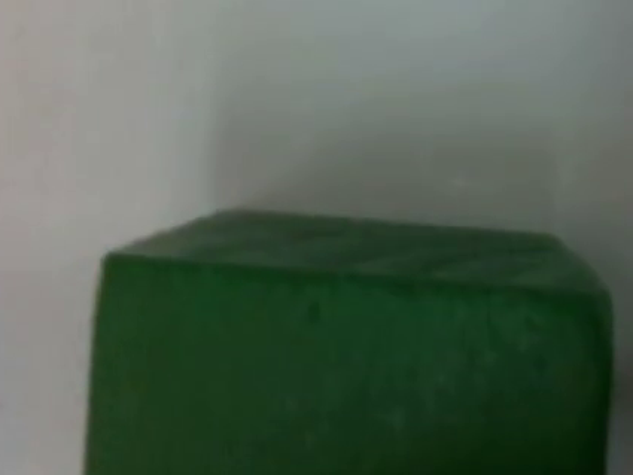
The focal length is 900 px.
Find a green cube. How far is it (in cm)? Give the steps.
Pixel: (353, 364)
Opposite edges: (93, 349), (612, 349)
Span in the image = 612 - 93 = 519 px
True span ≈ 4.9 cm
Distance = focal length * true span / span in the image = 900 * 4.9 / 519 = 8.5 cm
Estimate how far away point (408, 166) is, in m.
0.135
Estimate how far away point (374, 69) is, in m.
0.135
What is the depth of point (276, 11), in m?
0.136
